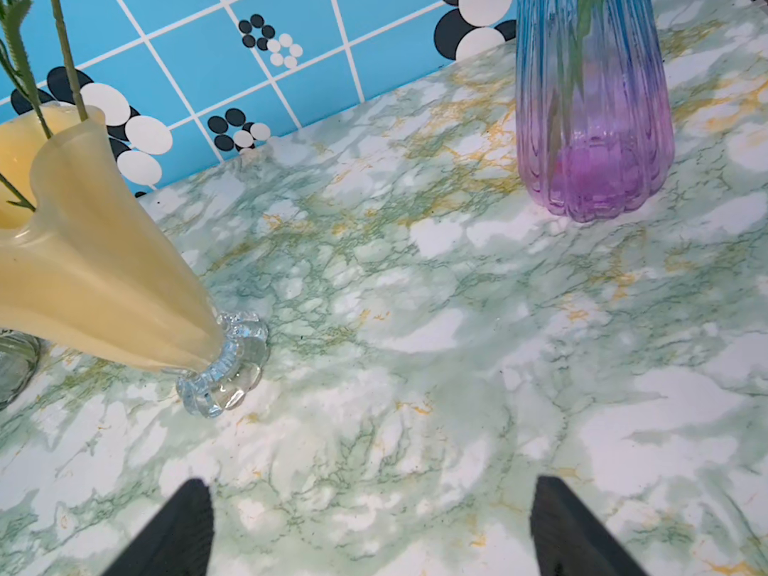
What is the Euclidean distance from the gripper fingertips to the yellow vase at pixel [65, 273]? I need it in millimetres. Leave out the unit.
232

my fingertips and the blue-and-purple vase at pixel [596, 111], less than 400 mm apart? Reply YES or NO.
YES

